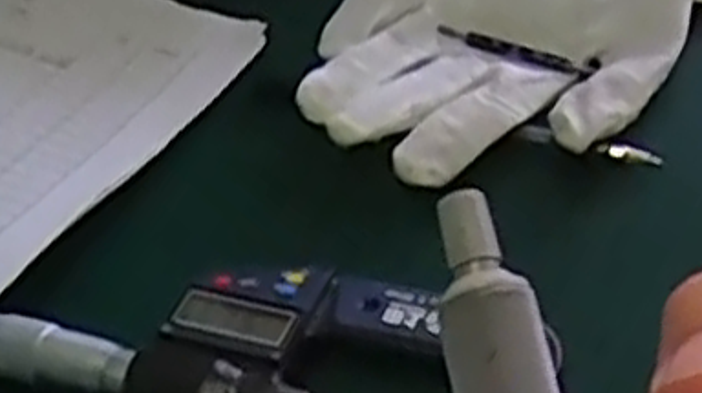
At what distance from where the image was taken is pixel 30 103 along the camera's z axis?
1.425 ft

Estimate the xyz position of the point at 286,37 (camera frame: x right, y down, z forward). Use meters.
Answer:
(-0.023, -0.057, 0.443)

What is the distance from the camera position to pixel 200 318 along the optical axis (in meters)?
0.35

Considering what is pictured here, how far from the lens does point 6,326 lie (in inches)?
14.43

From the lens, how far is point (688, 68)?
0.41 meters

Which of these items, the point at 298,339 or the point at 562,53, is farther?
the point at 562,53

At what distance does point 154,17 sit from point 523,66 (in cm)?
14.1

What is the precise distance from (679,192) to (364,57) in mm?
117

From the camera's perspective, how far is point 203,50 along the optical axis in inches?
17.70

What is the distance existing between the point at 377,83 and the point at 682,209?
0.358 ft

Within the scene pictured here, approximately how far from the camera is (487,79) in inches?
16.13

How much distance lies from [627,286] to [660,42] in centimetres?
8.5

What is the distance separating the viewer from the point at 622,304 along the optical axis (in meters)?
0.38

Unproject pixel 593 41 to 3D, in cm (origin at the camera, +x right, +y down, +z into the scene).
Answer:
(8.2, -5.3, 41.5)

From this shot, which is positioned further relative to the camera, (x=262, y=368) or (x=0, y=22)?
(x=0, y=22)

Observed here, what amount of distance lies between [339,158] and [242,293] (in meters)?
0.06

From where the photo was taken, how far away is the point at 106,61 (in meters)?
0.45

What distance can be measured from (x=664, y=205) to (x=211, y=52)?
171 mm

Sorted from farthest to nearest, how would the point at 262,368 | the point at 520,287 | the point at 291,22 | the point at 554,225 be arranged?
the point at 291,22, the point at 554,225, the point at 262,368, the point at 520,287

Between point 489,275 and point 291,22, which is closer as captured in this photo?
point 489,275

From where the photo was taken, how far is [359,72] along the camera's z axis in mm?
417

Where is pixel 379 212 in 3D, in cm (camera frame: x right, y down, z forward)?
(0.9, 0.5, 38.9)

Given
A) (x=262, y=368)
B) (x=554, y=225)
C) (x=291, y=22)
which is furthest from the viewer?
(x=291, y=22)
